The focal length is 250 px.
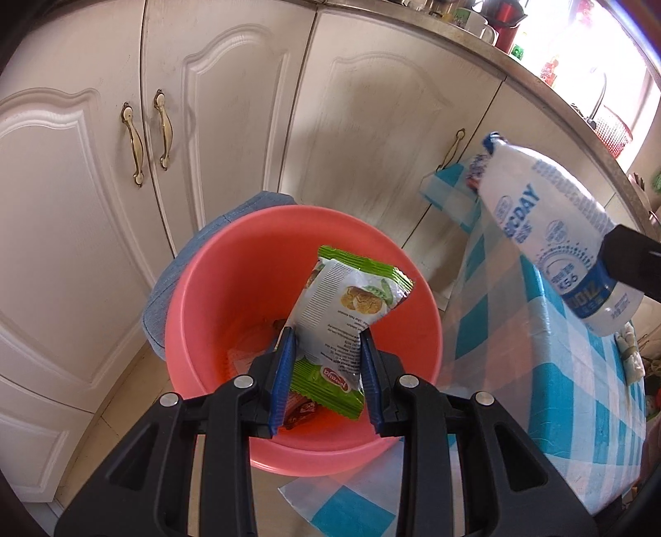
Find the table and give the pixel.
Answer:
[578, 371]

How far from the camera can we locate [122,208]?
27.4cm

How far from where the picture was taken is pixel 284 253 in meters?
0.263

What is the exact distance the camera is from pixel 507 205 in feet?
0.259

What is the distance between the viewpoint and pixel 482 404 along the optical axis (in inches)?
2.35

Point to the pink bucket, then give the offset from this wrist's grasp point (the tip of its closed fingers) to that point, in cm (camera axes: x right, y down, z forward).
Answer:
[214,264], offset (-9.1, -4.0, 6.2)

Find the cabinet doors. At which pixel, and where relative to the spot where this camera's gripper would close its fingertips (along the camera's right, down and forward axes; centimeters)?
(371, 123), offset (10.3, -37.4, 38.1)

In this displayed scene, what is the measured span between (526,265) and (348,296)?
0.564 ft

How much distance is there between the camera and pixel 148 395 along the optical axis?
0.447 meters

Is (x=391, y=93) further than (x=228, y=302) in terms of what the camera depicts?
Yes

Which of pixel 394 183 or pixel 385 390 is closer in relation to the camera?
pixel 385 390

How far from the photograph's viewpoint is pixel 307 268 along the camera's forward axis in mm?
288

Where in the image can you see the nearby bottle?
(557, 231)

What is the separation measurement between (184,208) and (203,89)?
0.742 feet

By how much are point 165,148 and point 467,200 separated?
578 millimetres

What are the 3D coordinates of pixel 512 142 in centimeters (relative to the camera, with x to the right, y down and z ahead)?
(40.1, -27.5, 38.4)

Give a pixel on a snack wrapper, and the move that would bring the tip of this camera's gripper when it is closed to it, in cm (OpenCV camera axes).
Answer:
(350, 306), offset (1.1, -1.9, -2.0)

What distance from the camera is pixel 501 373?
0.138 m

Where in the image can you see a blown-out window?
(611, 62)

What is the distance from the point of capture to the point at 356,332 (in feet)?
0.358

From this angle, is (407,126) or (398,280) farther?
(407,126)

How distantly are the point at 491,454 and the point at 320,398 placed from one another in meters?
0.087

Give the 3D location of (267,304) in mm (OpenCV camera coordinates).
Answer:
(-82, 47, 342)
